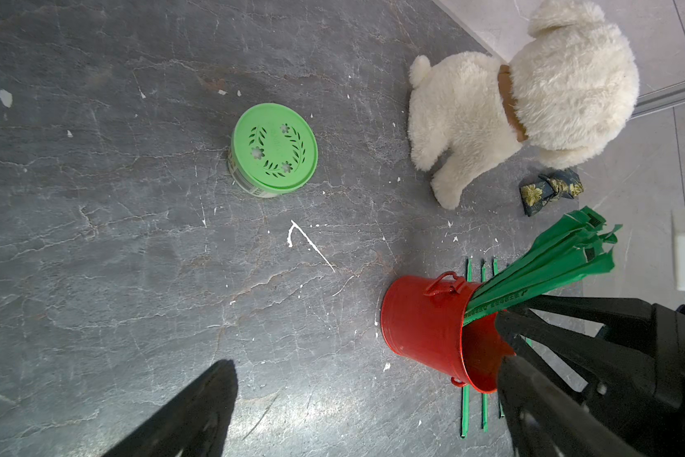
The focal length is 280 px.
Please report the distance between the fingertips and the straws at [541, 266].
16.8 centimetres
